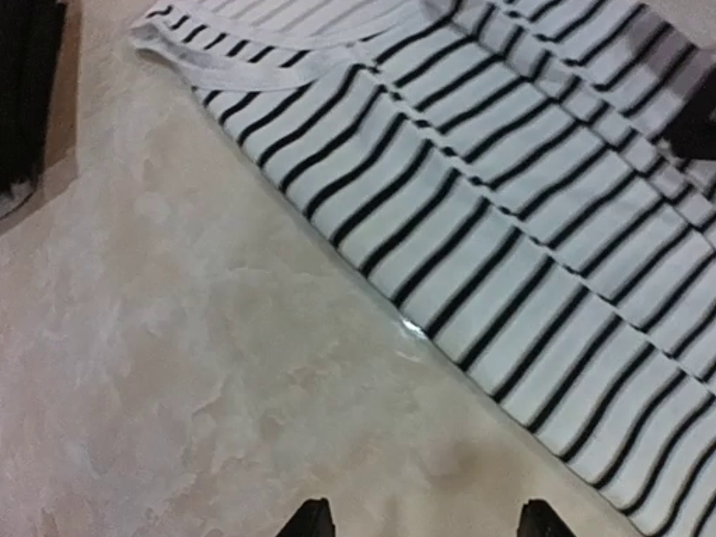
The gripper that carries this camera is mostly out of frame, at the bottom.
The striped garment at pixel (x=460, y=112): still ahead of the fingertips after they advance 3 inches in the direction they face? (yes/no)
Yes.
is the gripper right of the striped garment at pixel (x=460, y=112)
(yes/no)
No.
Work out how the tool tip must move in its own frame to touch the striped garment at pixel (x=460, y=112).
0.7 inches right, 2.6 inches up, 6.7 inches forward.
